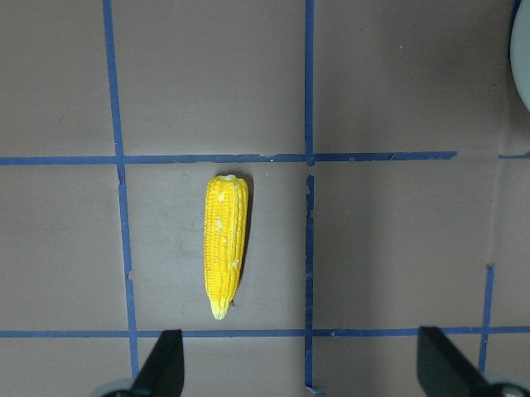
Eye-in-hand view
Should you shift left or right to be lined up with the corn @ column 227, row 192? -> left
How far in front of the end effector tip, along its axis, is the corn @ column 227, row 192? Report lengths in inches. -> 11.9 in
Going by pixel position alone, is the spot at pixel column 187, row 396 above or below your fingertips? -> below
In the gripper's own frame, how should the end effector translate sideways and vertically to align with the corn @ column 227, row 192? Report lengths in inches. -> left by 2.4 in; up by 1.4 in
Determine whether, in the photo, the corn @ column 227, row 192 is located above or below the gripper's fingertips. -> above
